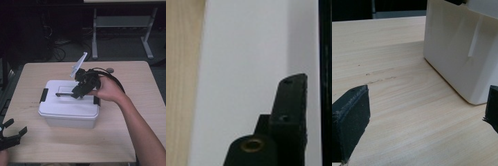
Farther one, the spot at pixel x=180, y=105 or the spot at pixel x=290, y=129?
A) the spot at pixel x=290, y=129
B) the spot at pixel x=180, y=105
B) the spot at pixel x=180, y=105

distance camera the spot at pixel x=166, y=131
A) 31 centimeters
B) 12 centimeters
C) 51 centimeters
D) 19 centimeters
A) 31 centimeters

Any idea how far the spot at pixel x=166, y=131 is from the spot at pixel x=177, y=8?
A) 14 centimeters
B) 7 centimeters
C) 26 centimeters
A) 14 centimeters

How far is the spot at pixel x=184, y=8 from the spot at pixel x=290, y=129?
A) 30 centimeters
B) 8 centimeters
C) 16 centimeters
D) 4 centimeters
A) 30 centimeters

